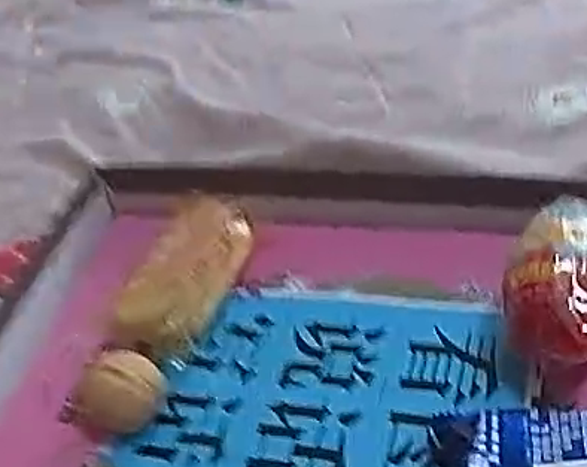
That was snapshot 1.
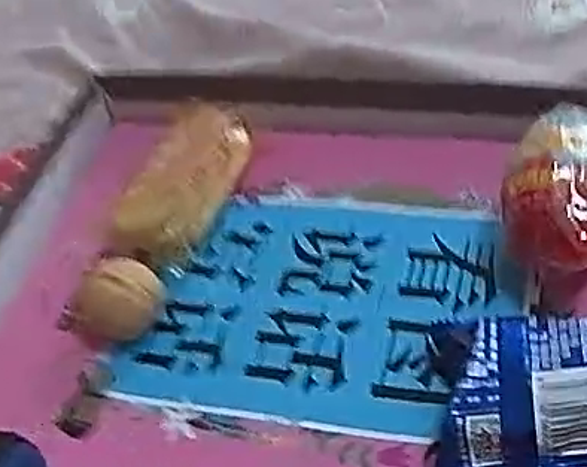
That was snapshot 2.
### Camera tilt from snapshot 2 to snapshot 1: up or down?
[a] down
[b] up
b

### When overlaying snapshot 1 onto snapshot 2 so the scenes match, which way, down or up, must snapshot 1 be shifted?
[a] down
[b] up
b

